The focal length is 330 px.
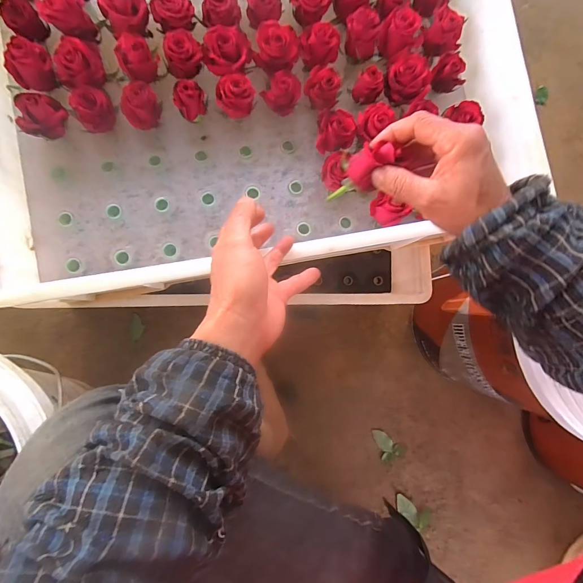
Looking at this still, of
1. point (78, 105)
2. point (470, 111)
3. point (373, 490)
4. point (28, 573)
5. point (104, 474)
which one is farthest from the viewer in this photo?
point (373, 490)

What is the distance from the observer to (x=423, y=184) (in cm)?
24.9

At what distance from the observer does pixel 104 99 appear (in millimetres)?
375

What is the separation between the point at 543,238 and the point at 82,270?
46.1cm

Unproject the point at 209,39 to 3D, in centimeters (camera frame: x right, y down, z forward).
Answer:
(-9.6, -29.4, 38.2)

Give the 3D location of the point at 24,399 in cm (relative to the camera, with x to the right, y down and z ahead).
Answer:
(-23.9, 9.7, 29.3)

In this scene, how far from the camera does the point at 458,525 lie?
0.646 metres

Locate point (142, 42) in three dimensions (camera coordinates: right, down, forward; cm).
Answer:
(-16.8, -28.1, 36.9)

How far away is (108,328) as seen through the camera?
0.608 m

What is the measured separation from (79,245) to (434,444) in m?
0.720

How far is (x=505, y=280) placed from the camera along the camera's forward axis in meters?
0.257

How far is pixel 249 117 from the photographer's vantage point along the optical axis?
42.3cm

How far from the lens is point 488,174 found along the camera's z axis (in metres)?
0.236

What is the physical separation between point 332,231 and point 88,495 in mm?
358

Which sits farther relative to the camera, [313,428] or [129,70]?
[313,428]

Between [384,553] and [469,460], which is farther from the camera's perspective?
[469,460]

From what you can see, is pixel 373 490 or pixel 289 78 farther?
pixel 373 490

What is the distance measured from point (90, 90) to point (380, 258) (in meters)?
0.494

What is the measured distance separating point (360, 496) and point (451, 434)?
0.226 m

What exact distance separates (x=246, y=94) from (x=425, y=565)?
0.566 metres

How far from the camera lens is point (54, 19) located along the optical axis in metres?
0.373

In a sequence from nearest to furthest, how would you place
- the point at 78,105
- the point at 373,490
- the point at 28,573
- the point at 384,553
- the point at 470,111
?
the point at 28,573 → the point at 384,553 → the point at 78,105 → the point at 470,111 → the point at 373,490

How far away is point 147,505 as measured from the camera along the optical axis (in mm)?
166
